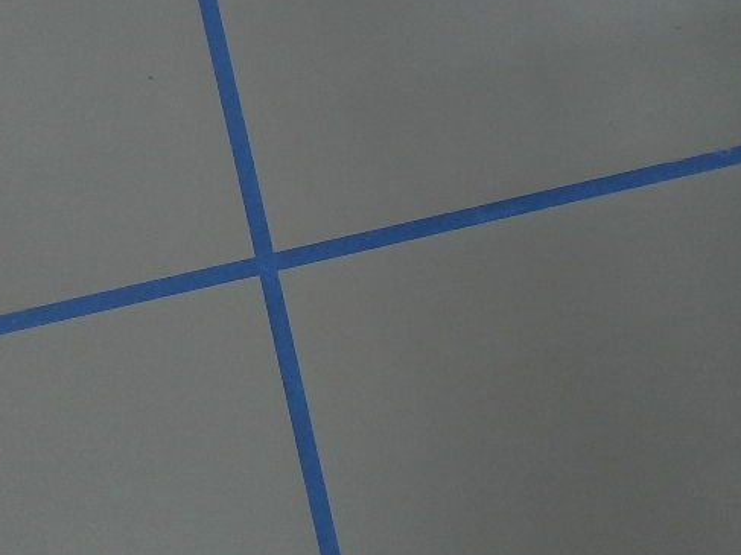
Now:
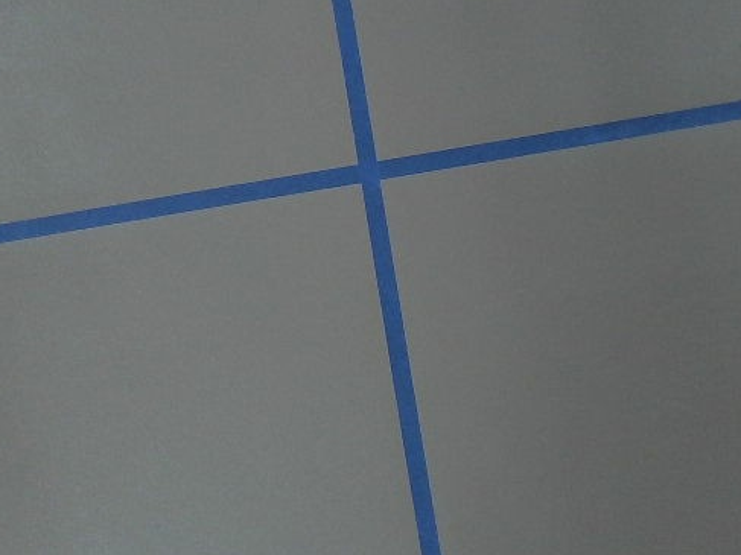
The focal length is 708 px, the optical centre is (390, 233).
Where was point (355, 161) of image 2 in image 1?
[251, 254]
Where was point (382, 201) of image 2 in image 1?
[281, 292]
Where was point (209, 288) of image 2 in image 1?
[108, 392]
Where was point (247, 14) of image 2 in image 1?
[135, 114]
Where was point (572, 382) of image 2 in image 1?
[478, 457]
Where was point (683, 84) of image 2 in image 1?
[562, 162]
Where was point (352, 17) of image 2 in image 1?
[241, 112]
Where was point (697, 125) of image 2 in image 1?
[577, 200]
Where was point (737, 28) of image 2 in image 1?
[607, 106]
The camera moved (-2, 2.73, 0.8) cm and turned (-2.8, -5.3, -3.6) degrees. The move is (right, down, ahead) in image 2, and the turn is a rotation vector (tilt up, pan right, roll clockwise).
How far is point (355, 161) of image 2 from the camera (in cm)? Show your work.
Same point in image 1: (251, 254)
Lens distortion: small
Corrected for the turn = (251, 254) rotated by (2.8, 5.3, 3.6) degrees = (318, 213)
Shift in y = 213 − 161 = 52 px
Pixels from centre = 213 − 233 = -20 px
Depth = (focal length × move down − pixels from centre × move ahead) / shift = (708 × 2.73 − (-20) × 0.8) / 52 = (1932.84 − (-16)) / 52 = 1948.84 / 52 = 37.5 cm
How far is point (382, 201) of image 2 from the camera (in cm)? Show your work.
Same point in image 1: (281, 292)
Lens distortion: small
Corrected for the turn = (281, 292) rotated by (2.8, 5.3, 3.6) degrees = (345, 252)
Shift in y = 252 − 201 = 51 px
Pixels from centre = 252 − 233 = 19 px
Depth = (focal length × move down − pixels from centre × move ahead) / shift = (708 × 2.73 − 19 × 0.8) / 51 = (1932.84 − 15.2) / 51 = 1917.64 / 51 = 37.6 cm
